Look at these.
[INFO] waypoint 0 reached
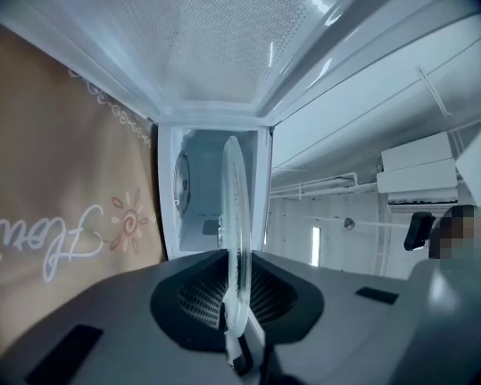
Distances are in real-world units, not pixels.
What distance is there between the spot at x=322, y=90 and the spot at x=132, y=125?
26.5 cm

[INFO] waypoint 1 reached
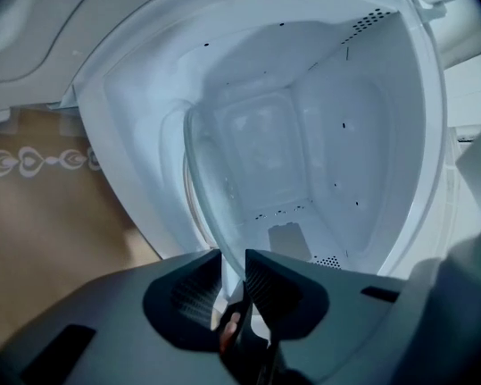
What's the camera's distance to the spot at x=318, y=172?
26.2 cm

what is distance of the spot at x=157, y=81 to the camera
7.4 cm

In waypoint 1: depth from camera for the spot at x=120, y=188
6.7 cm

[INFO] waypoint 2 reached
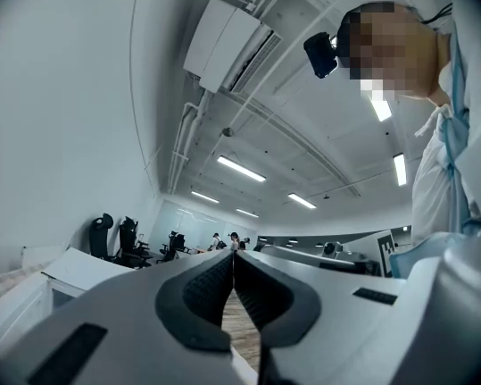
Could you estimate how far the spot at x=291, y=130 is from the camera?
235.7 cm

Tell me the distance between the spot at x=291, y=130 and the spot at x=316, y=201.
334.2 cm

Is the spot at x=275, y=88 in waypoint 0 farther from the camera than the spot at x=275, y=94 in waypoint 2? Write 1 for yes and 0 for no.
0

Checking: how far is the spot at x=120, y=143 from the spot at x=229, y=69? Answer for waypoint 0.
17.2 cm

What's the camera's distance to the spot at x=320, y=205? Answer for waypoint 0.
343.3 cm

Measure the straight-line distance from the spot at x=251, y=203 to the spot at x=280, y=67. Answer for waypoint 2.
475.2 cm

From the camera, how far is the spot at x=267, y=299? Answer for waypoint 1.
7.5 cm

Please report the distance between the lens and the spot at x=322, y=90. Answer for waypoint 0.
10.8 cm

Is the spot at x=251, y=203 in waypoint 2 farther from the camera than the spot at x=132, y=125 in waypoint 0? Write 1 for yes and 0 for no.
1

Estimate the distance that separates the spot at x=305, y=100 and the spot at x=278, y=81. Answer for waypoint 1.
6.2 cm

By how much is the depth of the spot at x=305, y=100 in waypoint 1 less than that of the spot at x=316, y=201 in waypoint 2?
447.7 cm

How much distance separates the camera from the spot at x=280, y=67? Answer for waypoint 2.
153.7 cm

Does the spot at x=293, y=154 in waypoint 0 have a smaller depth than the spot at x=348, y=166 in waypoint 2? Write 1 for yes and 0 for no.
1

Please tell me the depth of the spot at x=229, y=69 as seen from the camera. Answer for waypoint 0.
10.3 cm

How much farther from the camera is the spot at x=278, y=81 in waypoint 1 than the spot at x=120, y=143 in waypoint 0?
5.1 cm

